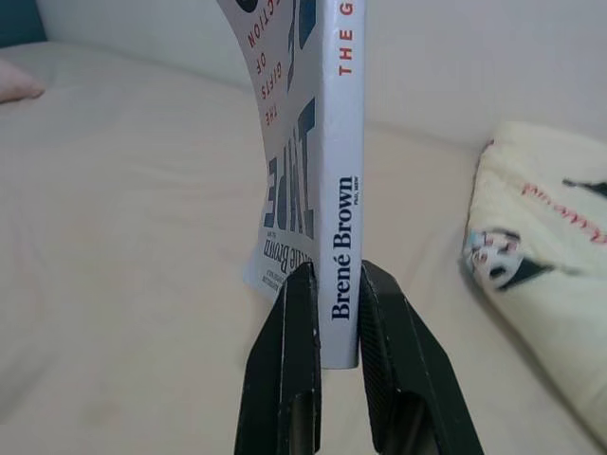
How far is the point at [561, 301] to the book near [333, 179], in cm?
38.8cm
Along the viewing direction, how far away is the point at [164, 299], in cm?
42.2cm
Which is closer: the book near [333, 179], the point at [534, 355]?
the book near [333, 179]
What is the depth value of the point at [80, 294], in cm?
41.6cm
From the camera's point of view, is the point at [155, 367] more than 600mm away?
no
